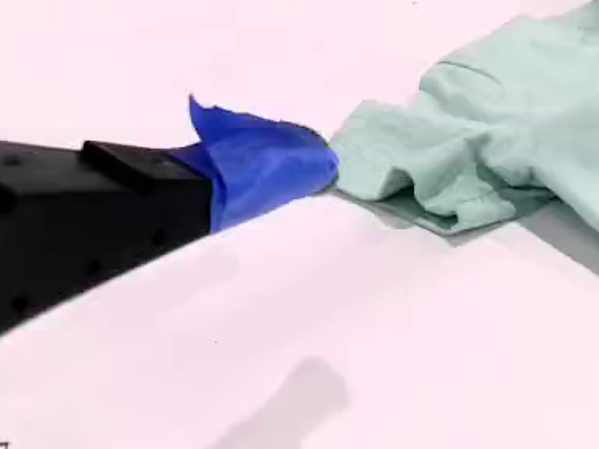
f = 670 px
d(the surface at (302, 282), the surface at (267, 100)):
158 millimeters
distance from camera to the surface at (302, 282):
189 millimeters
estimated depth of the surface at (267, 100):
323 millimeters
